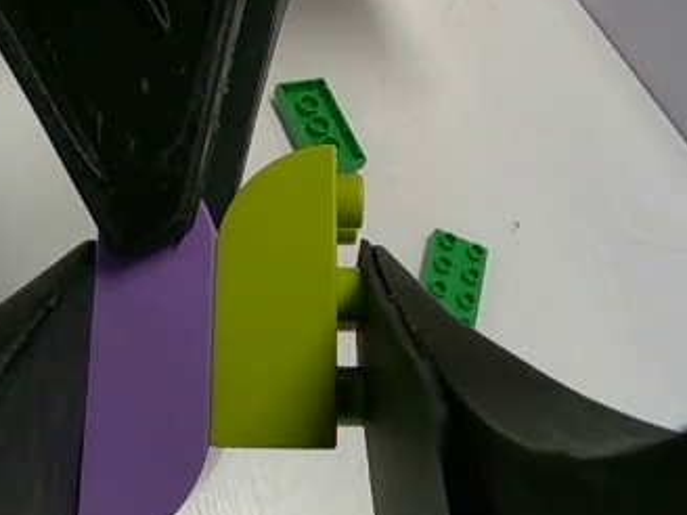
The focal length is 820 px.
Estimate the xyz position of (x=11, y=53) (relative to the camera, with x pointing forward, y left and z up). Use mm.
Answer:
(120, 51, 31)

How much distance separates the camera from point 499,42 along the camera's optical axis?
0.579 m

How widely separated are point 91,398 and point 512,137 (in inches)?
17.43

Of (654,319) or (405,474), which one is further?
(654,319)

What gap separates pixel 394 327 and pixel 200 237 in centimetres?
3.7

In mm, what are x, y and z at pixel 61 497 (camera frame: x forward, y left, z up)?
(113, 39, -33)

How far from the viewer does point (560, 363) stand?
44.8cm

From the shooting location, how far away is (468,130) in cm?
52.1

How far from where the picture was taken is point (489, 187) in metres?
0.500

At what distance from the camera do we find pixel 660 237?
522 mm

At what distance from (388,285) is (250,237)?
0.023 metres

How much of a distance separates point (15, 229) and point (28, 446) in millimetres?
318

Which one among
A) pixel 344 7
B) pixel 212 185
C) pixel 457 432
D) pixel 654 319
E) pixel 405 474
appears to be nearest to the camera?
pixel 457 432

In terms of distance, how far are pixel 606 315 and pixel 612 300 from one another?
0.012m

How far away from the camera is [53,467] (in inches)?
4.22

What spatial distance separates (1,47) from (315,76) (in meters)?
0.395

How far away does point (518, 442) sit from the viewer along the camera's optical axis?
0.215 ft

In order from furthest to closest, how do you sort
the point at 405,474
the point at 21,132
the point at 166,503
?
the point at 21,132 > the point at 166,503 > the point at 405,474

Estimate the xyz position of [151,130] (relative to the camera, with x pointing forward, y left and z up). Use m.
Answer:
(0.124, 0.030, 0.020)

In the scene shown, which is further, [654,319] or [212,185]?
[654,319]

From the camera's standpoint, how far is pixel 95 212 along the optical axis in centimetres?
12.3

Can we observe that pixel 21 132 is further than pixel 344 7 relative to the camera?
No

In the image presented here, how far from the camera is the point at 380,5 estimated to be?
0.562 m
